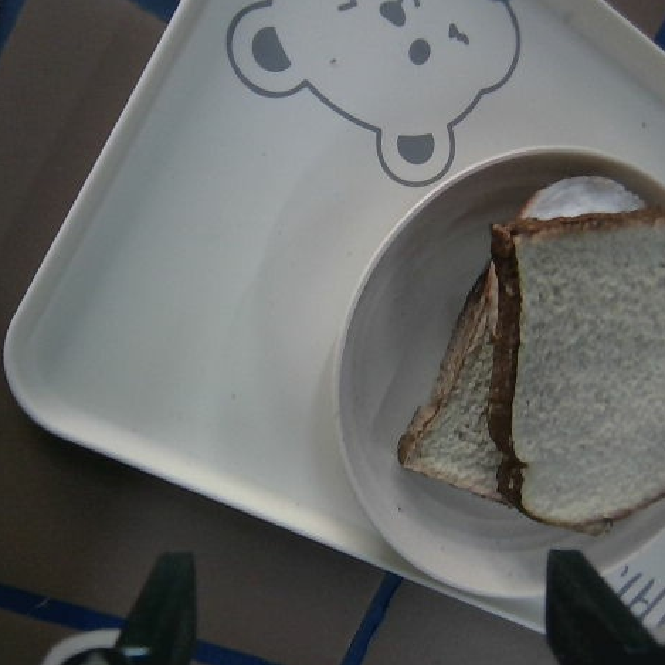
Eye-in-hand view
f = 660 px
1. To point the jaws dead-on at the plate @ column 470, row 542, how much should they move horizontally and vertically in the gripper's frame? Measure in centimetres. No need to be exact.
6 centimetres to the right, 6 centimetres down.
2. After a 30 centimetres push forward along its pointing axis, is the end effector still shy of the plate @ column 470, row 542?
No.
